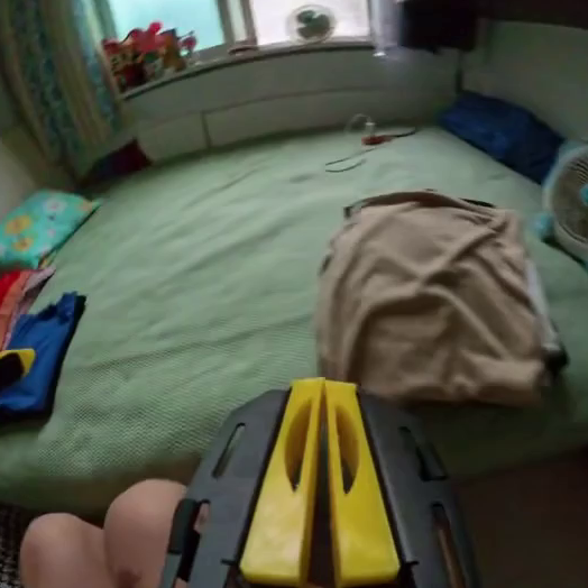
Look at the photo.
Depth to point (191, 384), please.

around 0.521 meters

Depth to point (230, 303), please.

around 0.653 meters

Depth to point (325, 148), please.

around 1.379 meters

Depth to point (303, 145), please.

around 1.478 meters

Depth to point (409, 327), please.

around 0.343 meters

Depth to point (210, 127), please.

around 1.728 meters

